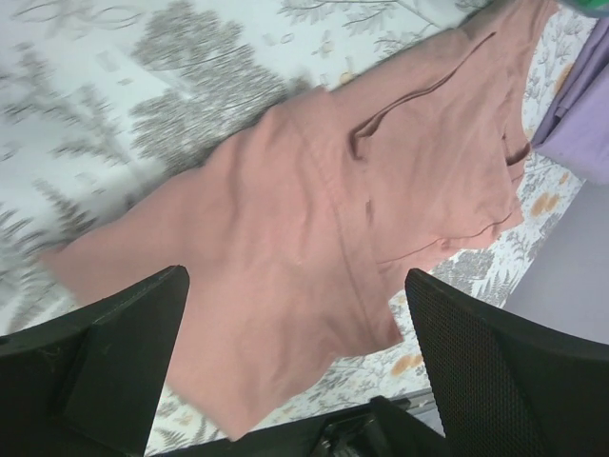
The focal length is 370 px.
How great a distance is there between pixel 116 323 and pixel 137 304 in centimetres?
1.2

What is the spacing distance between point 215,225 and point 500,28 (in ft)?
0.91

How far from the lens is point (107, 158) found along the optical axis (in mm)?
195

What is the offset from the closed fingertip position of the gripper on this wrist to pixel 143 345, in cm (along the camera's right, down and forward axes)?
(-4.4, 1.6, -3.9)

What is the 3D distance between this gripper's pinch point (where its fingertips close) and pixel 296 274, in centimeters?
12.9

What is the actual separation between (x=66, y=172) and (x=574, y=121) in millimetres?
491

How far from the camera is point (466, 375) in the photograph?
0.320ft

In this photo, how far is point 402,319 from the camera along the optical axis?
0.46 m

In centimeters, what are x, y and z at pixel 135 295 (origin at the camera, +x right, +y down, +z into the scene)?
(-4.8, 1.9, 11.1)

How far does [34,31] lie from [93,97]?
0.106ft

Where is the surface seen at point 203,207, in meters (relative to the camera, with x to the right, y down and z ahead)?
(-0.053, -0.014, 0.213)

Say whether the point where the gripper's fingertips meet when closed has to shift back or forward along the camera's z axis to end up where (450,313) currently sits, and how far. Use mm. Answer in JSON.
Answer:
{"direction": "back", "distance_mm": 41}

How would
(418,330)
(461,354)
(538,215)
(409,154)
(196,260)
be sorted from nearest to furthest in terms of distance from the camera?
(461,354) → (418,330) → (196,260) → (409,154) → (538,215)

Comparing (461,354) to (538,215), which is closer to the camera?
(461,354)

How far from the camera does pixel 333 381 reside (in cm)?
43.9

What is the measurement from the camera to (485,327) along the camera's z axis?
0.288 ft

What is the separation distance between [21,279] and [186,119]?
4.90 inches

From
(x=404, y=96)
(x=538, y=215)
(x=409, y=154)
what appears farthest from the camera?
(x=538, y=215)

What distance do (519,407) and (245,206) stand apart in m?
0.17

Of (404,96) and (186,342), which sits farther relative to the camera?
(404,96)

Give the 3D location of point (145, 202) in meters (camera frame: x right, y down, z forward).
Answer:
(-0.079, -0.015, 0.193)

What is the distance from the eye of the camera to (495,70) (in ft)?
1.01

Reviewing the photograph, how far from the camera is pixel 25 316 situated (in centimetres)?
20.9

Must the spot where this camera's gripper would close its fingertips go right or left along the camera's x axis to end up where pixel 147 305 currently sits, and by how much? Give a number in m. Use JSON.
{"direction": "left", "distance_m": 0.044}

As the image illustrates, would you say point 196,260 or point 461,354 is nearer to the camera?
point 461,354

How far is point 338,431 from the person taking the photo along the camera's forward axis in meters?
0.50

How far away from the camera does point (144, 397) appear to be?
112 millimetres
